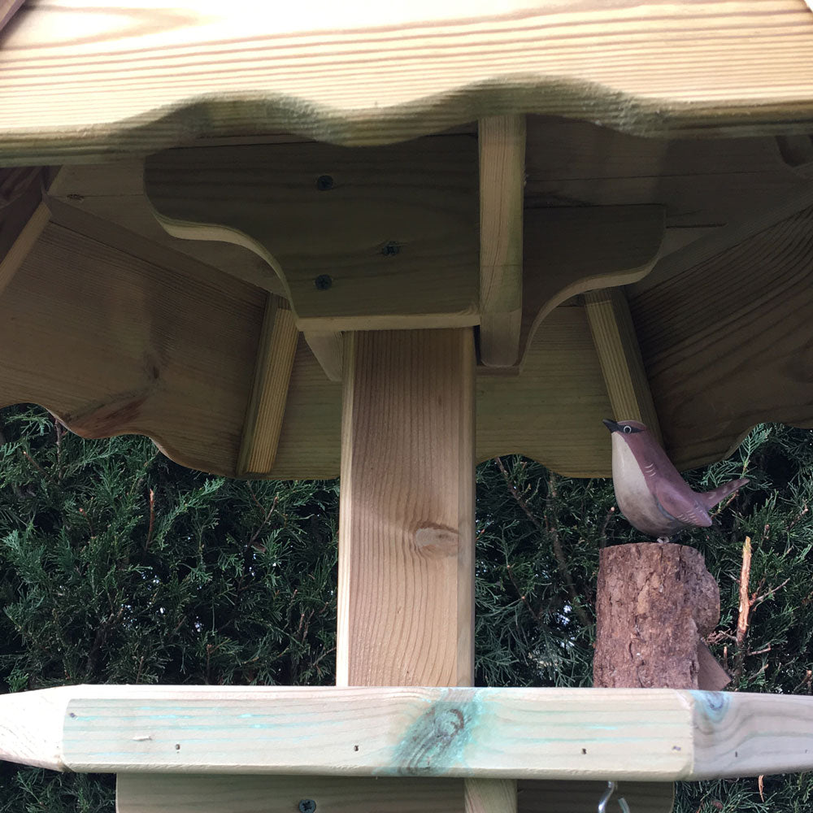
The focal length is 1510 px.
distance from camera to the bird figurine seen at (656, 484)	33.2in
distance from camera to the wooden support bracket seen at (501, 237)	27.1in
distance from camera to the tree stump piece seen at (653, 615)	32.6in
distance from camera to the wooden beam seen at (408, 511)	29.1in
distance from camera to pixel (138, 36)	23.3in
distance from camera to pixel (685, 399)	38.4in
